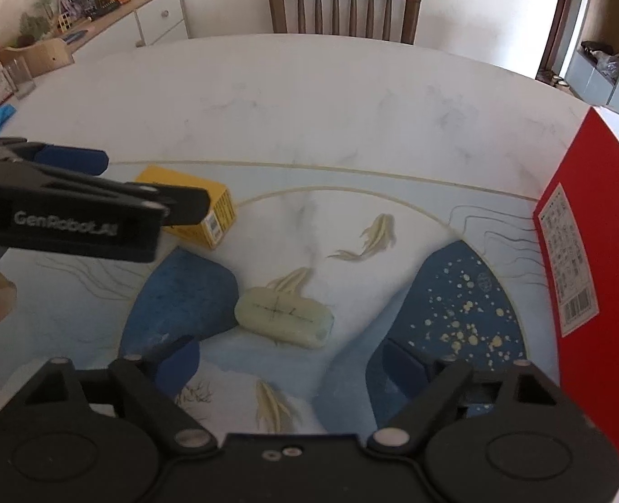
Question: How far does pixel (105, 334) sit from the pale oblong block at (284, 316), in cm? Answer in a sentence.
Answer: They're about 11.4 cm apart.

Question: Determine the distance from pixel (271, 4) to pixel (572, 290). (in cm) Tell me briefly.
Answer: 103.4 cm

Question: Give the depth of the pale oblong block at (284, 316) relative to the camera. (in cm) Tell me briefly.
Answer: 17.6 cm from the camera.

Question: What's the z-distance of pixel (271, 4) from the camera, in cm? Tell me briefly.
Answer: Looks like 81.7 cm.

